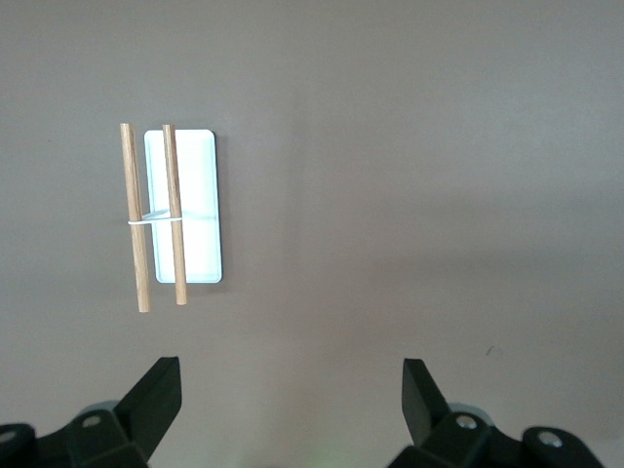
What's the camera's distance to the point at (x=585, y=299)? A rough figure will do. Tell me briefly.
I'd estimate 61 cm.
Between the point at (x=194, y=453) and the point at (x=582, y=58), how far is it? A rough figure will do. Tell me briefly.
It's about 90 cm.
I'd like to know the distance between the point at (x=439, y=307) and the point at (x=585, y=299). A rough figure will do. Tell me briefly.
That's roughly 24 cm.
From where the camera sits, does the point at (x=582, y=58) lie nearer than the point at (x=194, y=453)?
yep
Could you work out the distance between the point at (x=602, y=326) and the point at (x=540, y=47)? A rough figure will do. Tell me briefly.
About 45 cm.
